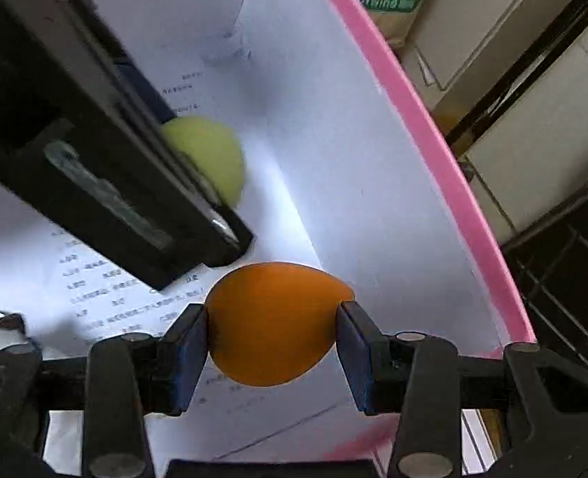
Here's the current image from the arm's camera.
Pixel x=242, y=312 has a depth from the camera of 0.15 metres.
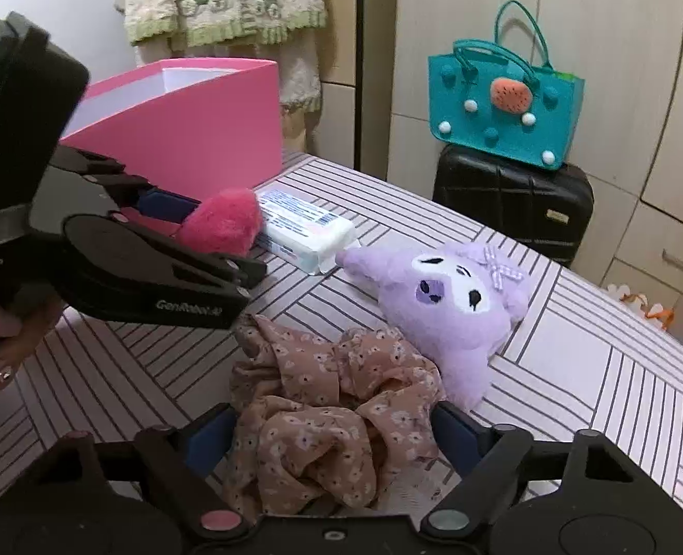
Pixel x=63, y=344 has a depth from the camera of 0.19 metres.
